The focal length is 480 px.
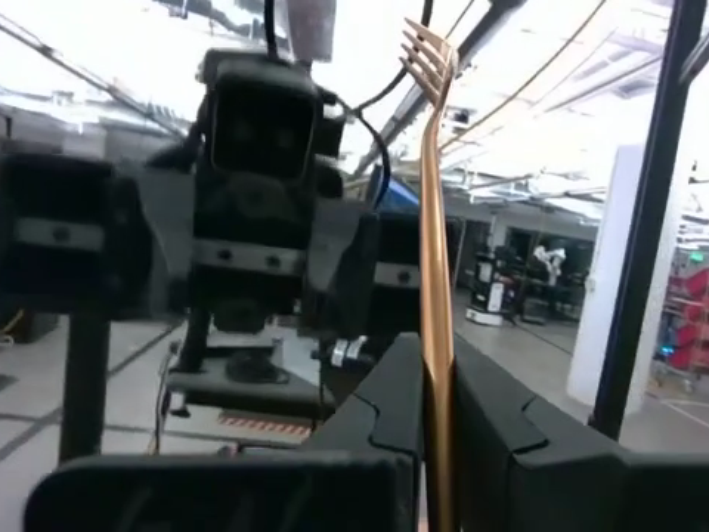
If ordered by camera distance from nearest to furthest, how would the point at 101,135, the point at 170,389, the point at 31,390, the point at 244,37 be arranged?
1. the point at 170,389
2. the point at 31,390
3. the point at 244,37
4. the point at 101,135

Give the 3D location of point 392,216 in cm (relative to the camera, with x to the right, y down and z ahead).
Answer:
(1.8, -2.3, 22.2)

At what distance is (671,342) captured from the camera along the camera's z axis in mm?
4900

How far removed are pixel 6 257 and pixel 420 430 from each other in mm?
188

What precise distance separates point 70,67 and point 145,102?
721 mm

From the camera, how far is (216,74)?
0.203m

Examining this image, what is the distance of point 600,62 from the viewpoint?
3.914 meters

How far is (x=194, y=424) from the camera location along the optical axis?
9.961 ft

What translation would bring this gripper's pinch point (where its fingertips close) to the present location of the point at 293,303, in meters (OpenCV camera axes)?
(-0.045, -0.003, 0.114)

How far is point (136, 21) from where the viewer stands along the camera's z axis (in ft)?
15.140

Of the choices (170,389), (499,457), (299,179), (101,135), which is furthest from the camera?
(101,135)

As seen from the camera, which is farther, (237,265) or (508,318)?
(508,318)

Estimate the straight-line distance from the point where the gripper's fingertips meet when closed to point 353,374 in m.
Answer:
0.548

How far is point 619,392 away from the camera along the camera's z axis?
700mm

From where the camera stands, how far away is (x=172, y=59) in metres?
4.912

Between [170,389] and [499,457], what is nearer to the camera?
[499,457]

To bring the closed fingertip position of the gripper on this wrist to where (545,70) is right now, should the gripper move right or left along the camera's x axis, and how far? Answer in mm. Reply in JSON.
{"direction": "right", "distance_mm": 1639}

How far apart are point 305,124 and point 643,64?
459.3cm

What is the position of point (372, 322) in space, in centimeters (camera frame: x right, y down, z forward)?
(0.9, 2.7, 23.0)

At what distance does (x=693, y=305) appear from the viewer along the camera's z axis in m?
4.801

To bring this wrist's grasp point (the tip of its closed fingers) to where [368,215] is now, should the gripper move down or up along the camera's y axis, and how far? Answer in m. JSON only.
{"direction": "up", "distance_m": 0.042}

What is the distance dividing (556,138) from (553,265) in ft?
4.819

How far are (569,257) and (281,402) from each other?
16.972 feet

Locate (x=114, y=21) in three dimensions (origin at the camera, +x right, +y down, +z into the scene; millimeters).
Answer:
(-2233, -2283, 4613)

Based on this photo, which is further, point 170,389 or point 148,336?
point 148,336

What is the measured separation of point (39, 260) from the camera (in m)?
0.192

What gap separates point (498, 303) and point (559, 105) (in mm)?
2288
